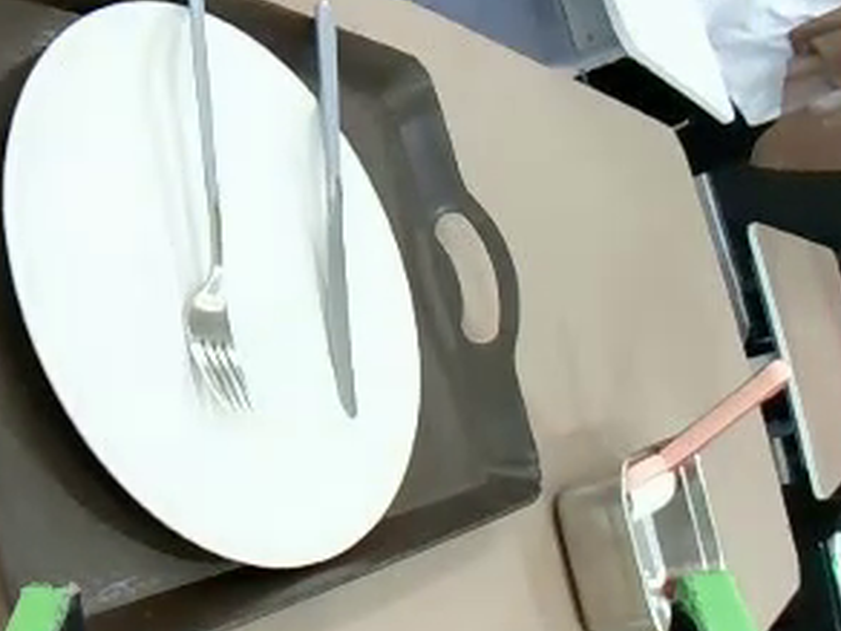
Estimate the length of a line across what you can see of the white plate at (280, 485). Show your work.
Physical span ~ 25.0 cm
Edges: (79, 21), (343, 549)
Span in the image = sqrt((343 - 79)**2 + (549 - 21)**2) = 590 px
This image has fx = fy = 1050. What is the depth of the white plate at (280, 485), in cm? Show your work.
Depth = focal length * physical span / span in the image = 1050 * 25.0 / 590 = 44.5 cm
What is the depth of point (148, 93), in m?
0.437
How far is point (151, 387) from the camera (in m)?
0.396
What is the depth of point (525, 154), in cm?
82.2
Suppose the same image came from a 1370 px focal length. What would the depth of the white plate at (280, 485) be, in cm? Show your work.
Depth = focal length * physical span / span in the image = 1370 * 25.0 / 590 = 58.1 cm
